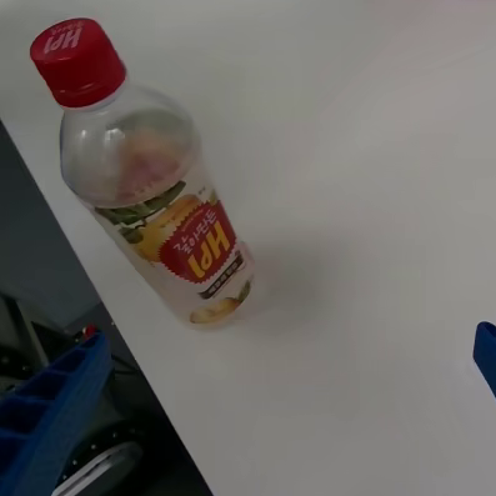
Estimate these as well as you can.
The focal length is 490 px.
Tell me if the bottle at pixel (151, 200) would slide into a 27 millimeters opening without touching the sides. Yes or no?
No

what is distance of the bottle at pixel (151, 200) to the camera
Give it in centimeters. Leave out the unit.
23

